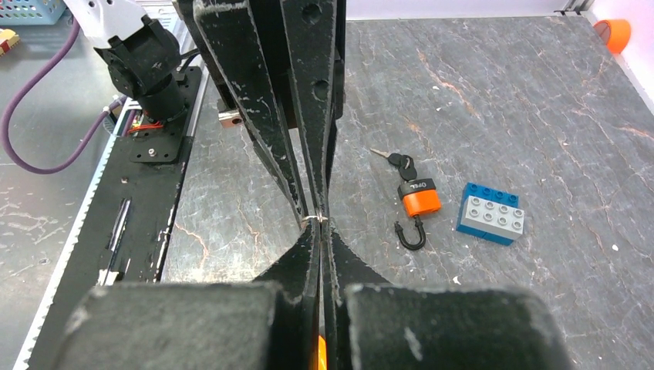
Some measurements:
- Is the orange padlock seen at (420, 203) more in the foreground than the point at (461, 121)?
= Yes.
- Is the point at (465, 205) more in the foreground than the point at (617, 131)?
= Yes.
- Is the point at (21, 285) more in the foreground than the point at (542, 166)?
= Yes.
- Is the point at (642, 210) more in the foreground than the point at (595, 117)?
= Yes.
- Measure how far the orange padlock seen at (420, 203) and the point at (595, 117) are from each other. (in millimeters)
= 332
